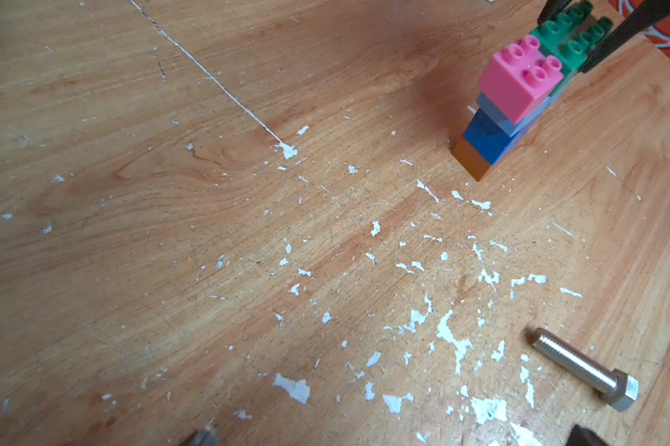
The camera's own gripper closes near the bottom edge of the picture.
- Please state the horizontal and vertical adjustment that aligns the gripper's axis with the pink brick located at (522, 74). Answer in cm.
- 7.9 cm to the right; 8.0 cm up
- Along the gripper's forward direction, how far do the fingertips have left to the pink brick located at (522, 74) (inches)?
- 6.4 in
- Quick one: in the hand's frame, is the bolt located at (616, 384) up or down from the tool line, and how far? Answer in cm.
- 8.1 cm down
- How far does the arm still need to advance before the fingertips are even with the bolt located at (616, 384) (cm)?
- 9.5 cm
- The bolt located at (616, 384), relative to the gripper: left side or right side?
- right
